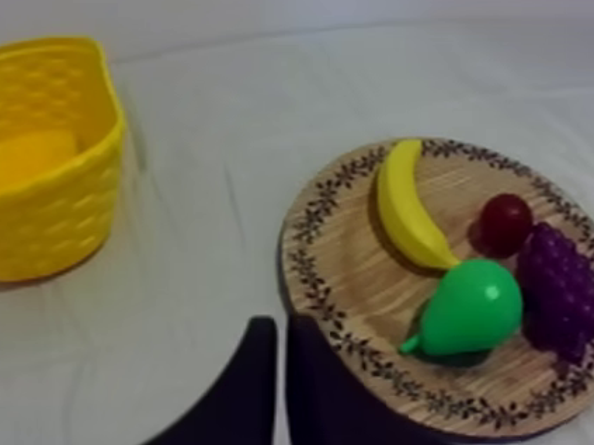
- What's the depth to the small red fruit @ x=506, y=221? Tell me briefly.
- Roughly 455 mm from the viewpoint.
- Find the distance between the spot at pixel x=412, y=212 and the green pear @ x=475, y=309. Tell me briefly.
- Roughly 115 mm in a straight line.
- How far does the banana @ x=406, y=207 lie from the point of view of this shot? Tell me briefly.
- The camera is 459 mm from the banana @ x=406, y=207.
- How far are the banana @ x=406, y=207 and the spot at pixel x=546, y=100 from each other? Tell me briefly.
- 371 mm or so.
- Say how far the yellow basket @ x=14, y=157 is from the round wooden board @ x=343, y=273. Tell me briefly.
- Straight line: 363 mm.
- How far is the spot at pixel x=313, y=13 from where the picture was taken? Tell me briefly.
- 733 mm, roughly.
